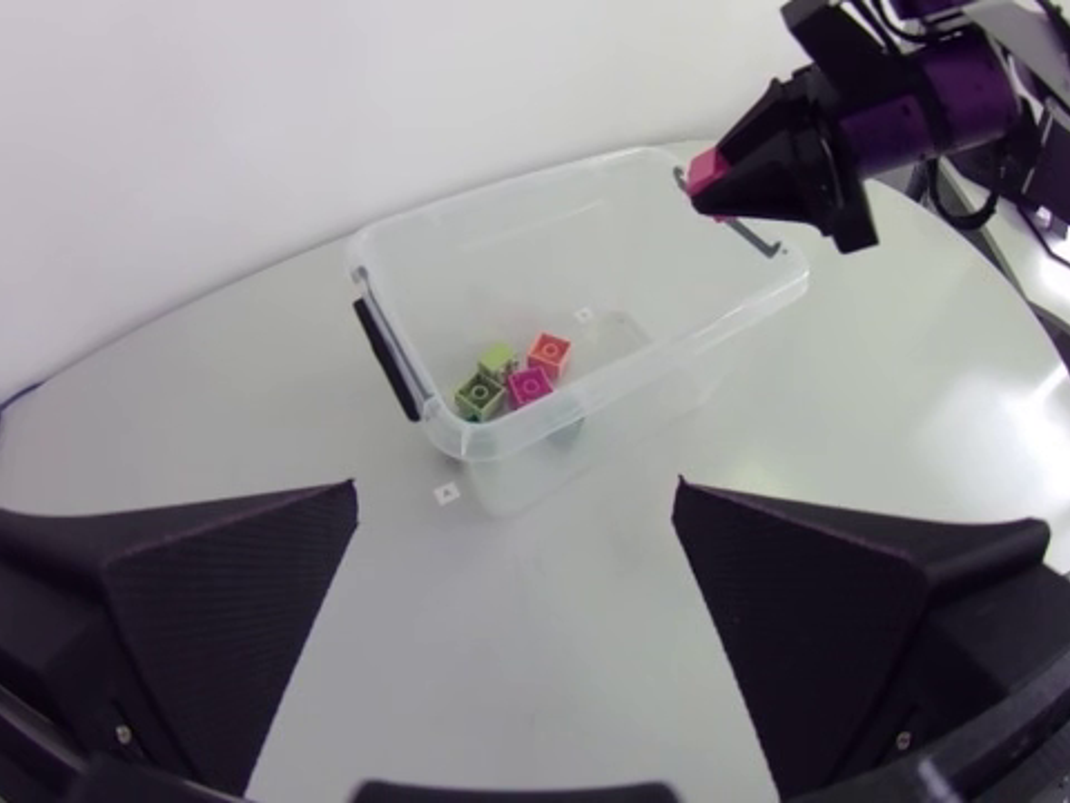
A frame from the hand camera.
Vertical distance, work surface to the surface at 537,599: 0.0 in
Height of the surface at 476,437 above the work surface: 6.8 in
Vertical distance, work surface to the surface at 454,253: 5.4 in
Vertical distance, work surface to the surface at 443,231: 6.3 in
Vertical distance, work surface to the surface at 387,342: 6.5 in
